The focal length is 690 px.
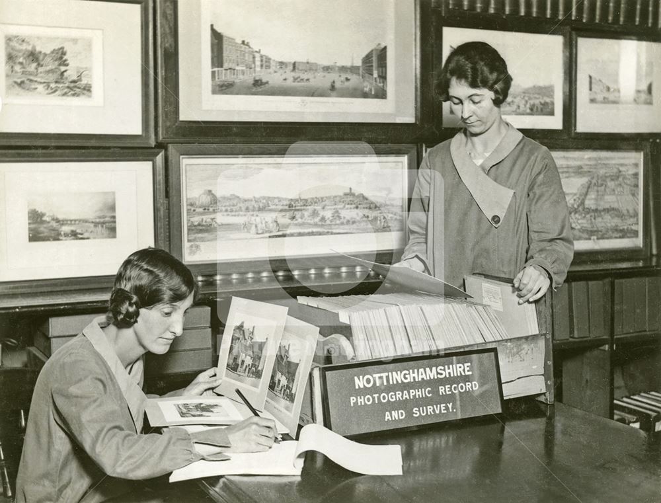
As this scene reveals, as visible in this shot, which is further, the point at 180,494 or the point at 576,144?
the point at 576,144

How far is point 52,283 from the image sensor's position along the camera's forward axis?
2576mm

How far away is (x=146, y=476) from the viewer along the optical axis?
136cm

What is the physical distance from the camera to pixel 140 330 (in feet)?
5.62

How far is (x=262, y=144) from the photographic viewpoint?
296 centimetres

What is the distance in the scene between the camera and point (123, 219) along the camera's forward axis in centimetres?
270

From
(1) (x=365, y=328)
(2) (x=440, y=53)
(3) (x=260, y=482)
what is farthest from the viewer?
(2) (x=440, y=53)

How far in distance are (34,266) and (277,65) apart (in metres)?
1.29

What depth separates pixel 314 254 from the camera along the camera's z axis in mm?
3055

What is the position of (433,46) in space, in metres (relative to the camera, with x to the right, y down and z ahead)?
(0.48, -0.96, 3.21)

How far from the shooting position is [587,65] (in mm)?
3523

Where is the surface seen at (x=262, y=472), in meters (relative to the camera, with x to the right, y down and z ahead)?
(-0.13, 0.43, 1.33)

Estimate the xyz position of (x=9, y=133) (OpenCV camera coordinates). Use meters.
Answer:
(-1.17, -0.43, 2.51)

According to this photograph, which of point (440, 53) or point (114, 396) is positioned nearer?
point (114, 396)

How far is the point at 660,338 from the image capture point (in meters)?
3.51

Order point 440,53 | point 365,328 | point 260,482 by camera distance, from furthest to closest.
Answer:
point 440,53 → point 365,328 → point 260,482

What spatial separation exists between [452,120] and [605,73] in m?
0.94

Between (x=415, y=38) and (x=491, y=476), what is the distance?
2.34m

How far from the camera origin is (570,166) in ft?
11.6

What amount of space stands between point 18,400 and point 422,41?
2252 millimetres

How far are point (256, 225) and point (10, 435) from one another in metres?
1.24

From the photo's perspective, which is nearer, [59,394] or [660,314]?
[59,394]

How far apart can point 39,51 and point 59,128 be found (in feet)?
0.93
